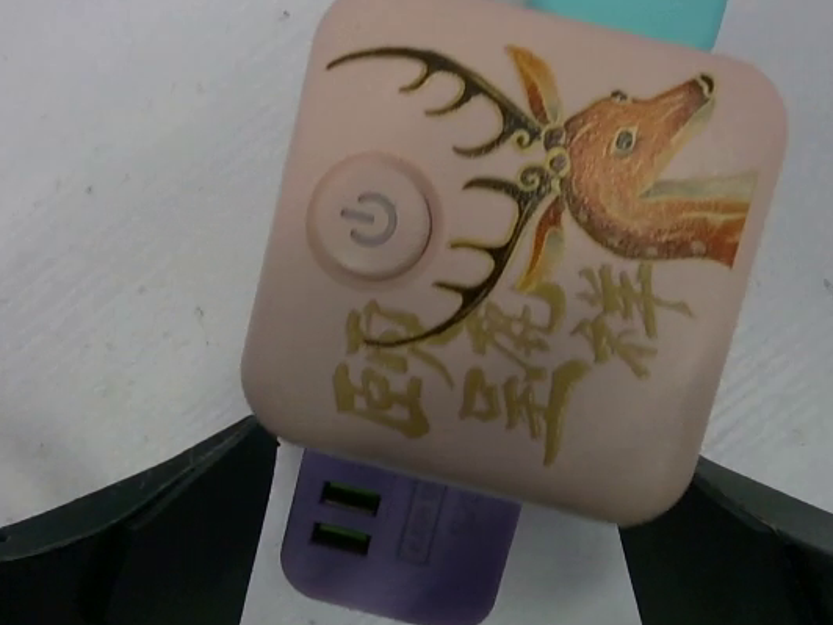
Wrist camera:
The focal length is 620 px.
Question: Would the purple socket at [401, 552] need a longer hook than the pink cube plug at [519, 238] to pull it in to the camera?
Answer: yes

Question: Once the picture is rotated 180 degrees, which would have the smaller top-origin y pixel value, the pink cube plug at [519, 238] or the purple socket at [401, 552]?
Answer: the purple socket

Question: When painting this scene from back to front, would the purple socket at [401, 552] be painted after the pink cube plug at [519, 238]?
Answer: no

